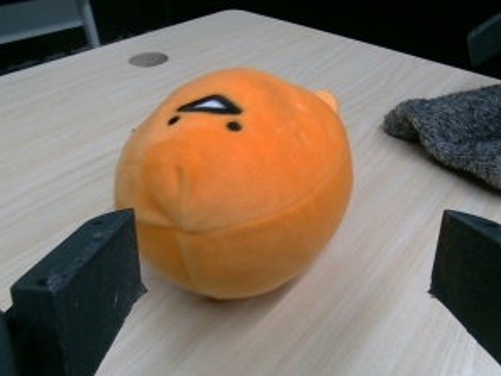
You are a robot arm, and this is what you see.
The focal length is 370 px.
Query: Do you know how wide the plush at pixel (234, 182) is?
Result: 10.3 cm.
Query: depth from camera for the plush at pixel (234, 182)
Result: 14.3 cm.
